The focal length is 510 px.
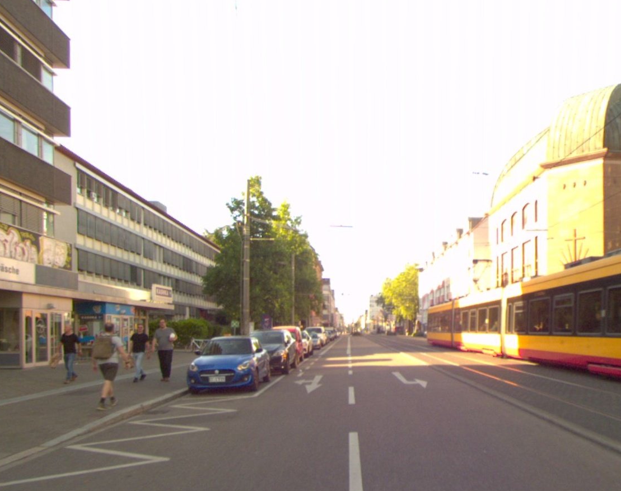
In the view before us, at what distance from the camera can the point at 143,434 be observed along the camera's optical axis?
885 centimetres

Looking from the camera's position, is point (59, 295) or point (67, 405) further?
point (59, 295)

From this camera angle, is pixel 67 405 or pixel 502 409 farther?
pixel 67 405

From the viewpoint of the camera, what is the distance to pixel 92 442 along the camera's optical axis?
28.1 ft

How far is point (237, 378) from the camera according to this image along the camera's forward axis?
12883 mm

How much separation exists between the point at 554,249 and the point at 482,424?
3992 cm

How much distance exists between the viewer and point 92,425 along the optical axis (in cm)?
942

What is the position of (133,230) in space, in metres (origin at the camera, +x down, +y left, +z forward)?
(-1.00, 17.31, 56.51)

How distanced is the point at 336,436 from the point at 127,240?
168ft

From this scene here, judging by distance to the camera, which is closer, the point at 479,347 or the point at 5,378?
the point at 5,378

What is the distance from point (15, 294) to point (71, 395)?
7716mm

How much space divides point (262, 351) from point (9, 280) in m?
9.57

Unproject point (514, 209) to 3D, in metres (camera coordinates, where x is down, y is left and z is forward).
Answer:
(-3.88, -22.45, 54.11)

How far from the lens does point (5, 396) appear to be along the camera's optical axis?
1350 cm

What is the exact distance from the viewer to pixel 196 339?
112 feet

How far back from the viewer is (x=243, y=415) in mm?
10368

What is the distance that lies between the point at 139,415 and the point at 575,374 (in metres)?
12.7

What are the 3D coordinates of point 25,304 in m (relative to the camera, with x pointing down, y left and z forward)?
(2.31, 9.97, 20.09)

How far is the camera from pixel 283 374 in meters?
18.1

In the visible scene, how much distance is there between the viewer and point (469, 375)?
15.0 metres

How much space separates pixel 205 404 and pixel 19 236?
12716mm

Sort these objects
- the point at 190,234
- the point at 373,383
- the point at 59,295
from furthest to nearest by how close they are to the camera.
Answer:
the point at 190,234, the point at 59,295, the point at 373,383

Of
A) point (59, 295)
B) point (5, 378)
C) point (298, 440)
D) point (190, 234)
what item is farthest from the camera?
point (190, 234)
